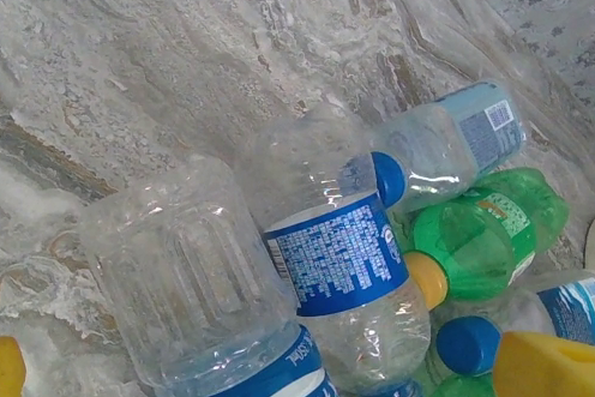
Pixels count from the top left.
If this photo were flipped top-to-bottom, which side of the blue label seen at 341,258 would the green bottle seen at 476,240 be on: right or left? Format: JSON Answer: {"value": "right"}
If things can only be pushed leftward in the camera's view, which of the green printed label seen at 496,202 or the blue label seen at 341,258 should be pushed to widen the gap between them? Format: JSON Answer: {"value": "the blue label"}
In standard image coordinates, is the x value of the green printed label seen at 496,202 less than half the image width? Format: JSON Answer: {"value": "no"}
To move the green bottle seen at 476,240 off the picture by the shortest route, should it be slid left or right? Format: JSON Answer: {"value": "right"}
